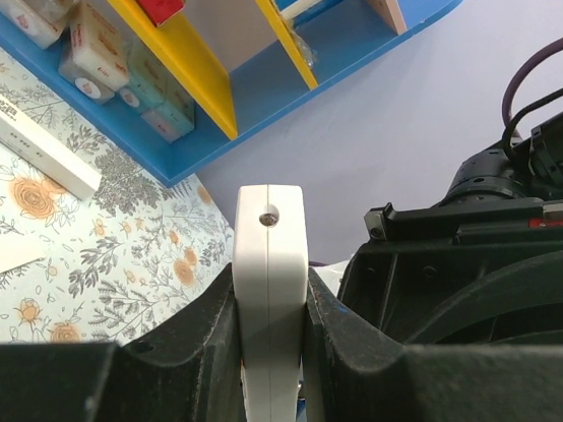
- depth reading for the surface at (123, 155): 560 mm
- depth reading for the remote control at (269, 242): 101 mm
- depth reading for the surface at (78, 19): 506 mm
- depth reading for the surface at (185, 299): 521 mm
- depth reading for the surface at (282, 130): 745 mm
